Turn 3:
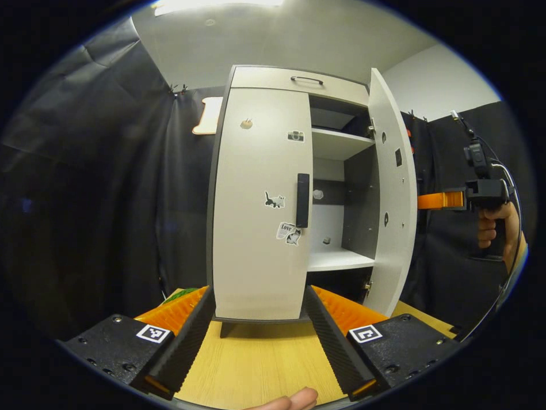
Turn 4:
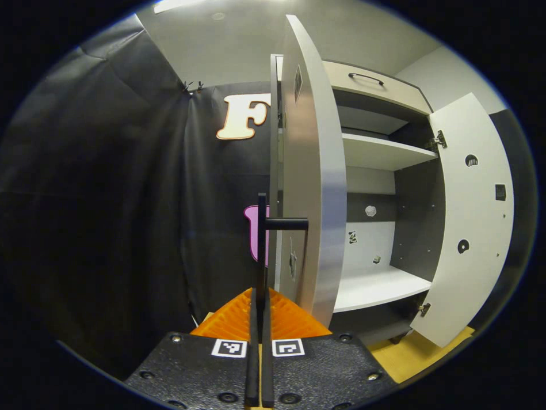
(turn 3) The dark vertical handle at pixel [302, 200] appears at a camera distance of 42.2 centimetres.
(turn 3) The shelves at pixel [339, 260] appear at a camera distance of 54.3 centimetres.
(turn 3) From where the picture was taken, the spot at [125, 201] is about 57.1 centimetres away.
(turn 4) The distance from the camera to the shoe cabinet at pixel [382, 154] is 42.1 centimetres.
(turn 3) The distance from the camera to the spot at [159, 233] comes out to 83.9 centimetres.
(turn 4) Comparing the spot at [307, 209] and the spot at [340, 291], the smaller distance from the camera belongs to the spot at [307, 209].
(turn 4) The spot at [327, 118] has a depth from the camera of 11.4 centimetres.
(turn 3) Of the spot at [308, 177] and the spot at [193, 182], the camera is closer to the spot at [308, 177].
